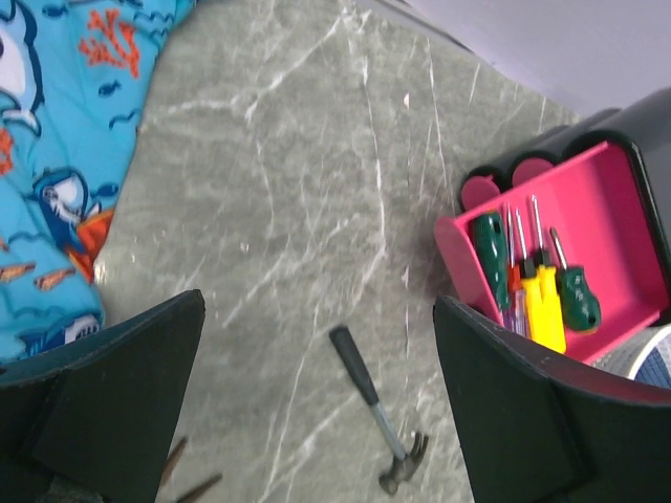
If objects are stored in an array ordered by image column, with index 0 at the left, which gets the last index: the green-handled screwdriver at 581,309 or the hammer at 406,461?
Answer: the green-handled screwdriver
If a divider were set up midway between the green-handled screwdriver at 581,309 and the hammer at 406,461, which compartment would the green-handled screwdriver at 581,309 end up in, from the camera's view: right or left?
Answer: right
